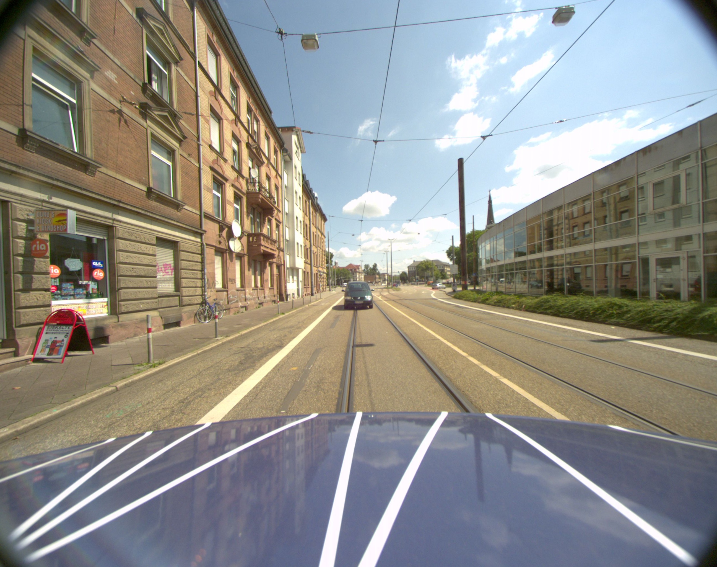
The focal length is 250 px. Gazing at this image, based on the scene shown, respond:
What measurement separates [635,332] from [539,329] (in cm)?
227

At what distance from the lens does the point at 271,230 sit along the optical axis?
2063cm

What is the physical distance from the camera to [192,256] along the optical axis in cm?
1055

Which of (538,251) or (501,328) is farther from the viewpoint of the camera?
(538,251)

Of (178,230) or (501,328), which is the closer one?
(501,328)

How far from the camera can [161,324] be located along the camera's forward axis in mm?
8717

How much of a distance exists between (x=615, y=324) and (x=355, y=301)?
10.7 meters

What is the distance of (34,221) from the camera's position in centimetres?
522

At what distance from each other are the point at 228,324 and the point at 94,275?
4.88 m

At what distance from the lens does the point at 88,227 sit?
22.1ft

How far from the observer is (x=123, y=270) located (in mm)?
7449

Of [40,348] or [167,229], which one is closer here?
[40,348]

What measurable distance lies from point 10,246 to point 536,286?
25780 millimetres

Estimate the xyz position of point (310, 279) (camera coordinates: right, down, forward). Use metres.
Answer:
(-7.05, -0.98, 35.70)

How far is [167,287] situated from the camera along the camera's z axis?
9.42m

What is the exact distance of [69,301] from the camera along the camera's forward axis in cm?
632

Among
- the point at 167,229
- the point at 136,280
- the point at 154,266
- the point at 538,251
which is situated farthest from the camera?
the point at 538,251

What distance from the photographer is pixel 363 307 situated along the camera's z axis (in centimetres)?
1475

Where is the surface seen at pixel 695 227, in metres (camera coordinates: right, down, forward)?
(12.84, -2.24, 9.62)

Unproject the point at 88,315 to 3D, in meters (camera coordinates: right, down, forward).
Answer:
(-7.24, 0.78, 6.71)

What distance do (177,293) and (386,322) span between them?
827 centimetres

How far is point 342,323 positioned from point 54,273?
8.28 meters

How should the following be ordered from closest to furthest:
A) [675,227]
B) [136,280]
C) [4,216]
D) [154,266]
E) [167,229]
[4,216] → [136,280] → [154,266] → [167,229] → [675,227]
